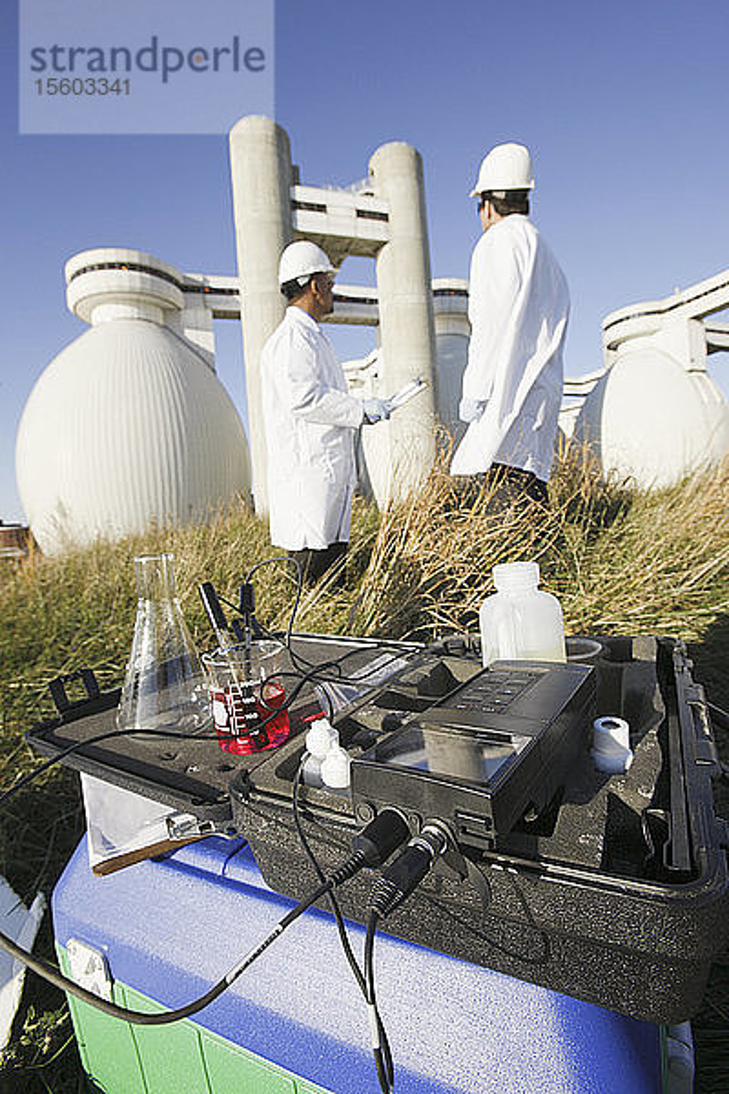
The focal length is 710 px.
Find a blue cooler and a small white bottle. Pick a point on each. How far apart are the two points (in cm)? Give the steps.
Blue cooler: at (310, 996), depth ≈ 53.6 cm
Small white bottle: at (520, 617), depth ≈ 67.4 cm
Gap across the image ≈ 33.0 cm
Depth gap = 67.4 - 53.6 = 13.8 cm
Total distance = sqrt(gap across the image^2 + depth gap^2) = sqrt(33.0^2 + 13.8^2) = 35.8 cm
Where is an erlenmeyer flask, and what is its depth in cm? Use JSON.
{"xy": [161, 659], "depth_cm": 79.5}
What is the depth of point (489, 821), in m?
0.415
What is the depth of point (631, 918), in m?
0.406
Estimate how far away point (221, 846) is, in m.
0.637
